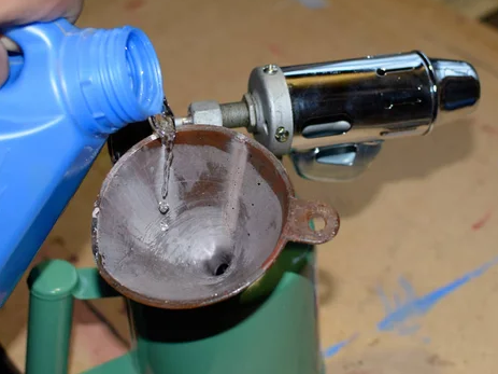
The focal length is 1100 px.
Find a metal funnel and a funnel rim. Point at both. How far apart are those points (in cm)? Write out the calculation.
Metal funnel: pixel (198, 218), depth ~ 61.5 cm
Funnel rim: pixel (237, 285), depth ~ 52.3 cm
Gap in the image plane ~ 3.6 cm
Depth gap = 61.5 - 52.3 = 9.2 cm
Total distance = sqrt(gap in the image plane**2 + depth gap**2) = sqrt(3.6**2 + 9.2**2) = 9.9 cm
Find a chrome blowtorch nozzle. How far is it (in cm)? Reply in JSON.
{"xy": [345, 108], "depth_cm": 62.1}
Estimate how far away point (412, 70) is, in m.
0.63
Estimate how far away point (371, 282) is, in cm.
78.4
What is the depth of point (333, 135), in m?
0.63
